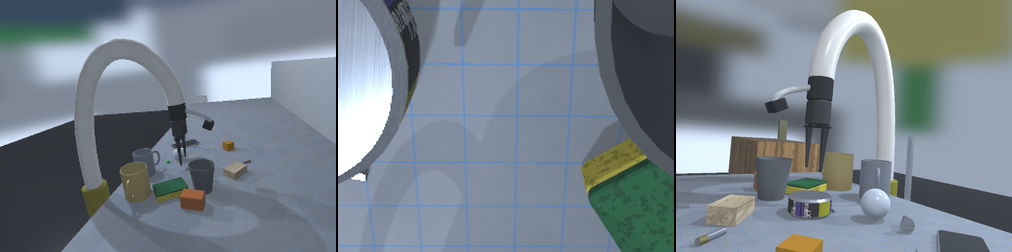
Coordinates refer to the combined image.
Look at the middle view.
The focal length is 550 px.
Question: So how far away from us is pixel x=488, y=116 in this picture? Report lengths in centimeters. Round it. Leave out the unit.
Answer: 21

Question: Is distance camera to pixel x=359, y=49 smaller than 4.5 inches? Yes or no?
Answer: no

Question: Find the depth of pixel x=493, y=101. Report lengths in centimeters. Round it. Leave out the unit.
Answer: 21

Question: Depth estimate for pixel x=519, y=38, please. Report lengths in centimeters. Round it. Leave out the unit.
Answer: 20

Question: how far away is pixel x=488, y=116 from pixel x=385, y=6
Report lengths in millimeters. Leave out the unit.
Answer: 63

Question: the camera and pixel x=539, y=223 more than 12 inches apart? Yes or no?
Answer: no

